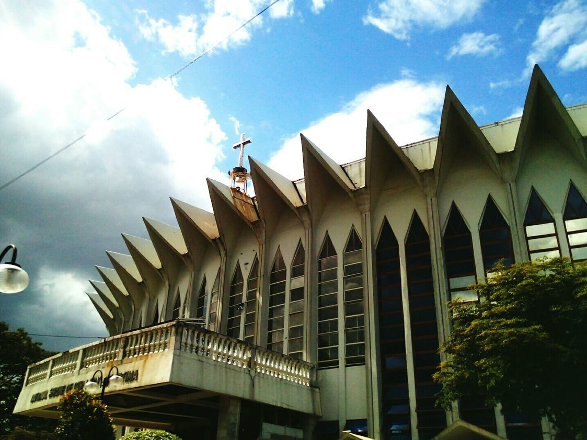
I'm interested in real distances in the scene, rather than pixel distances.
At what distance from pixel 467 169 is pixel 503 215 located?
8.87ft

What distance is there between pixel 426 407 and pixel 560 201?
9.47m

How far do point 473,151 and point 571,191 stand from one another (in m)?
4.21

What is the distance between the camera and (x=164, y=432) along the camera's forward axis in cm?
1307

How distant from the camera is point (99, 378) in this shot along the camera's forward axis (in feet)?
56.1

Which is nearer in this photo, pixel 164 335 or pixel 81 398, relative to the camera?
pixel 81 398

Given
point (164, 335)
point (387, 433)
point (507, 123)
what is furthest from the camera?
point (507, 123)

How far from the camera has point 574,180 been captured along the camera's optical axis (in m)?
20.6

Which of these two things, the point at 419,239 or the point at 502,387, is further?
the point at 419,239

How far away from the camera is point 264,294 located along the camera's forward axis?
25820 mm

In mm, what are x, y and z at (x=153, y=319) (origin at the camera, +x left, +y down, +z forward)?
(9517, 6737, 35883)

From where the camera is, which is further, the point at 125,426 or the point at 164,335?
the point at 125,426

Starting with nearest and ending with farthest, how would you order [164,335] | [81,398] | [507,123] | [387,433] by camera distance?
[81,398] < [164,335] < [387,433] < [507,123]

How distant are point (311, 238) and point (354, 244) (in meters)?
2.15

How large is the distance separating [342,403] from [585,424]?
9827mm

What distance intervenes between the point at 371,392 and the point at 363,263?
5.52m

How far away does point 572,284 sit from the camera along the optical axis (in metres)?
13.3

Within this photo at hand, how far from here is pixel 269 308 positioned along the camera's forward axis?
25.8 m

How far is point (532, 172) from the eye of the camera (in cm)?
2161

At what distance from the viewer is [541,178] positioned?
839 inches

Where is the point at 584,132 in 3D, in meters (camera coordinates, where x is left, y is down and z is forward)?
(-11.83, -3.54, 21.58)

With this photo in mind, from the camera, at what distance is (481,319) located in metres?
14.5

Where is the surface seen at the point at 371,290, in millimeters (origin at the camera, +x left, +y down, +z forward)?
(-3305, 2967, 22257)
